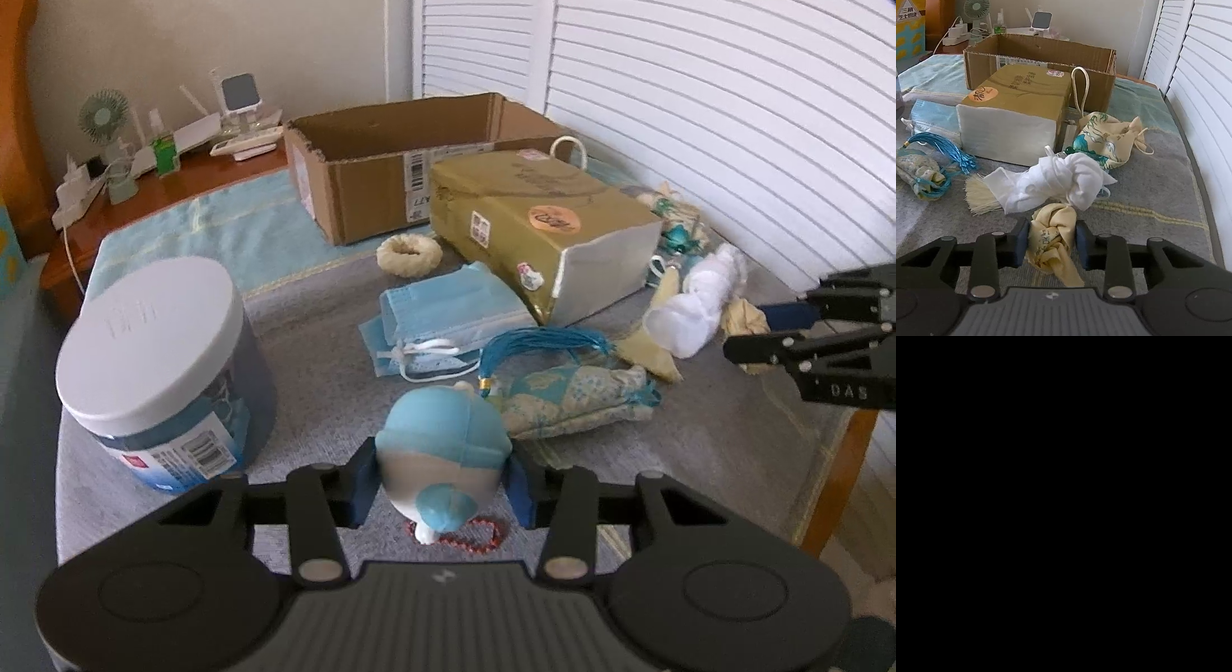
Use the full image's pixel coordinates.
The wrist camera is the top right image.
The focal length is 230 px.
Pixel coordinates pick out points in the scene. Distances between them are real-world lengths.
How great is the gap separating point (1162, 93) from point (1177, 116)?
0.389 ft

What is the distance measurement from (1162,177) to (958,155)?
21.3cm

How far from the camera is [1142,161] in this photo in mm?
250

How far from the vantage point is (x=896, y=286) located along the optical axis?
0.05 m

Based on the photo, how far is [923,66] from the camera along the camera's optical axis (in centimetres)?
43.2

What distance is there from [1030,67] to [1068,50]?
0.490 ft

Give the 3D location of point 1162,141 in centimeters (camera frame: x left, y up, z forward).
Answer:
(-13.1, 3.6, 29.0)

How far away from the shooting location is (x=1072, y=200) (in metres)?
0.16

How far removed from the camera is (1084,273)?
15.4cm

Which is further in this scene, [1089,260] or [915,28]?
[915,28]

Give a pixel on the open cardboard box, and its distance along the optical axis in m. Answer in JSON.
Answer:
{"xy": [1038, 50], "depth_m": 0.401}

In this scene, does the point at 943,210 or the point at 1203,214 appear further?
the point at 1203,214

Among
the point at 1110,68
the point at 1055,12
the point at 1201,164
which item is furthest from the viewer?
the point at 1055,12

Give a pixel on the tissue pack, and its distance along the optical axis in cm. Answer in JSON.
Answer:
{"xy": [1013, 106], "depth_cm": 19.7}

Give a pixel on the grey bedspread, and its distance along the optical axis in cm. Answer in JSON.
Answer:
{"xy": [1154, 181], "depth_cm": 23.2}

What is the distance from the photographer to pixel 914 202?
0.18 metres

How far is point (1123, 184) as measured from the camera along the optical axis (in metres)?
0.22

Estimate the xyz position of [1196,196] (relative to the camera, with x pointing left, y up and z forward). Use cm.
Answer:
(-14.8, -3.2, 22.9)

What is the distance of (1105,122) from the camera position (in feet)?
0.69

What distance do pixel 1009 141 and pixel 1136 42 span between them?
898 mm

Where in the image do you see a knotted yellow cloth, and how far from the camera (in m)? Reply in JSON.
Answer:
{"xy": [1054, 237], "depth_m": 0.131}
